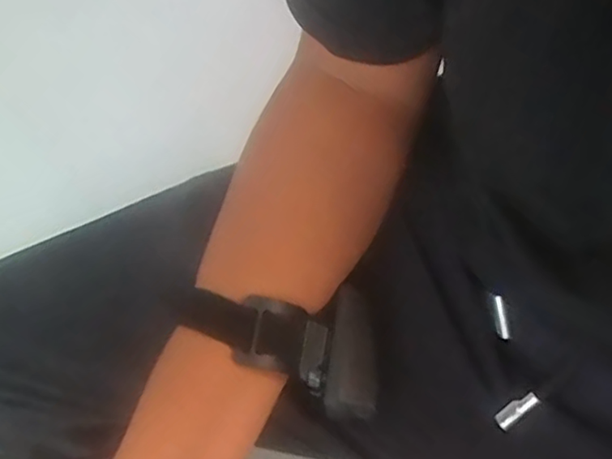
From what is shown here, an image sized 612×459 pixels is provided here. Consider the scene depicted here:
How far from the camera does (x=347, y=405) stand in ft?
1.07

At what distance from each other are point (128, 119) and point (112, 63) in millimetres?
77

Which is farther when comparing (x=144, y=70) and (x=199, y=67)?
(x=199, y=67)

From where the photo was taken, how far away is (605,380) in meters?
0.29

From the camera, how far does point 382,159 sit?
0.35 meters

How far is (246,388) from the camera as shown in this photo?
0.32 m

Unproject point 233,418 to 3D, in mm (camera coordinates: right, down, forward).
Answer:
(-37, 96, 312)

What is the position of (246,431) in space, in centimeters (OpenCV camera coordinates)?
(-3.1, 10.4, 31.7)

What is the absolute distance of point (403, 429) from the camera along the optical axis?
0.35m

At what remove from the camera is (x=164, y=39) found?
61.3 centimetres

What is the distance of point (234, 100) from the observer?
0.75m

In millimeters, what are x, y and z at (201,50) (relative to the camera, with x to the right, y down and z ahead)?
(-115, -197, 676)

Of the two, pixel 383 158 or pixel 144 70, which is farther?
pixel 144 70

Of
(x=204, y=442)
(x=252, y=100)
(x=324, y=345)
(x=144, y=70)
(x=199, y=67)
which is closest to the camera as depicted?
(x=204, y=442)

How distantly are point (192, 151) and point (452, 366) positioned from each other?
0.49 metres

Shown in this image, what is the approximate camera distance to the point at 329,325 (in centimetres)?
33.9

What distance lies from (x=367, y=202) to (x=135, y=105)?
1.170 ft

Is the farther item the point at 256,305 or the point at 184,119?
the point at 184,119

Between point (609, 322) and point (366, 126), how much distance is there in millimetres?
161

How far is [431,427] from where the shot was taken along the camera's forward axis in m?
0.35

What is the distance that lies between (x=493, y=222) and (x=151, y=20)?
0.41 meters

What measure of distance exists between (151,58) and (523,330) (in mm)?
452

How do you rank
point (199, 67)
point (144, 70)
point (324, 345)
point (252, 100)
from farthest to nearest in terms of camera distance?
point (252, 100) → point (199, 67) → point (144, 70) → point (324, 345)
